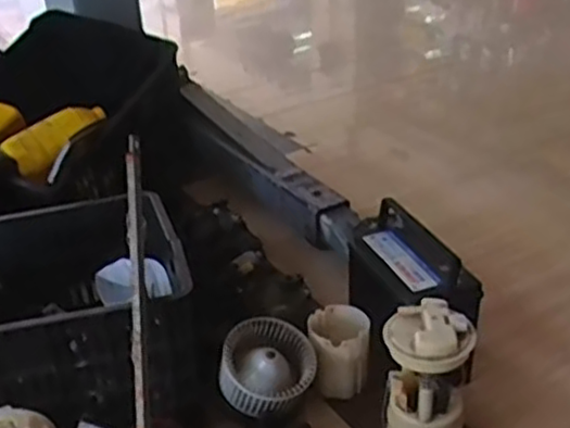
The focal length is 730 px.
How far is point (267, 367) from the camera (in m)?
1.10
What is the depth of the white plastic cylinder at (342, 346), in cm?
119.6
